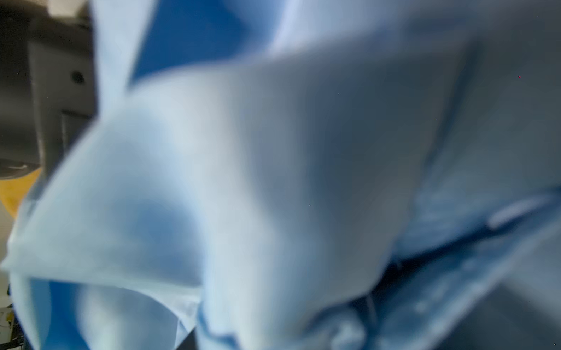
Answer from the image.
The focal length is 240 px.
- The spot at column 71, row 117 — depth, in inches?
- 3.3 inches
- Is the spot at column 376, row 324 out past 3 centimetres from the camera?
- yep
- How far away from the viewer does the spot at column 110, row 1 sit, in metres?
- 0.054 metres
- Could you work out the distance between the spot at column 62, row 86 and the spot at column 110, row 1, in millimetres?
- 36 millimetres
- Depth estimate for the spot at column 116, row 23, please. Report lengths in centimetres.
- 5.6 centimetres
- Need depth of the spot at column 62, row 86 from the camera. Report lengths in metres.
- 0.075 metres
